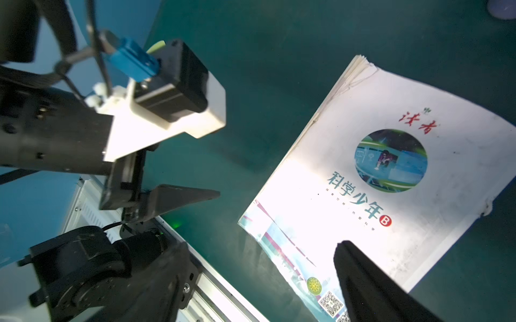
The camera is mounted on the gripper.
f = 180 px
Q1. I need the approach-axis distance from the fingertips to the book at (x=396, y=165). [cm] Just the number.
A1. 11.2

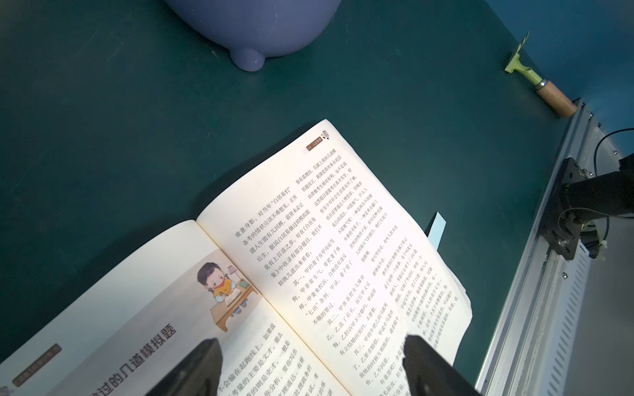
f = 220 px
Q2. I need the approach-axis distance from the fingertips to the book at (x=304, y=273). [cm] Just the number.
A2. 7.6

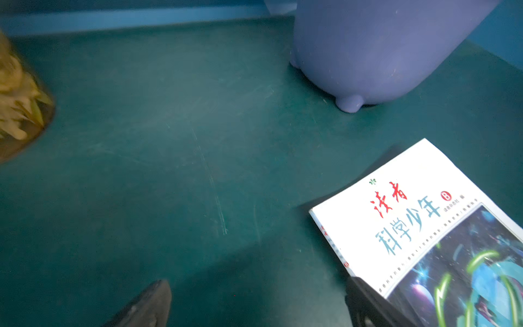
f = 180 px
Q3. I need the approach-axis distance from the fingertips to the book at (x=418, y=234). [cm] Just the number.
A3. 5.7

